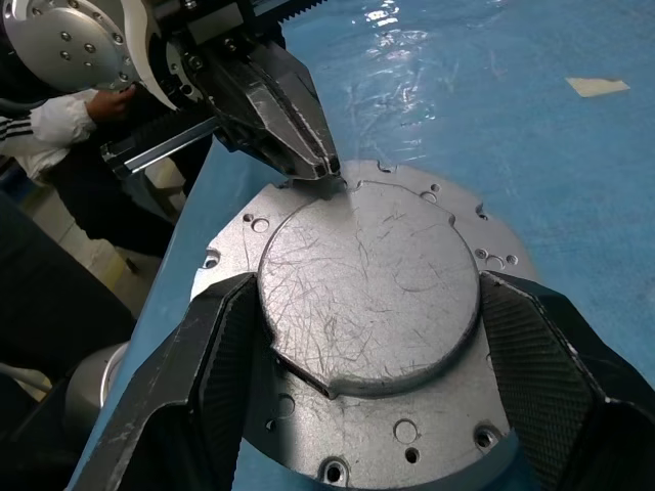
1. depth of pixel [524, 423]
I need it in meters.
0.077
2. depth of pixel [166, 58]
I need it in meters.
0.159
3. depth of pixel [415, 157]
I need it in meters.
0.256
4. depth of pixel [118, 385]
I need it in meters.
0.206
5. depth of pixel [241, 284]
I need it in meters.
0.094
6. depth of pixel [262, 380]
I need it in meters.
0.091
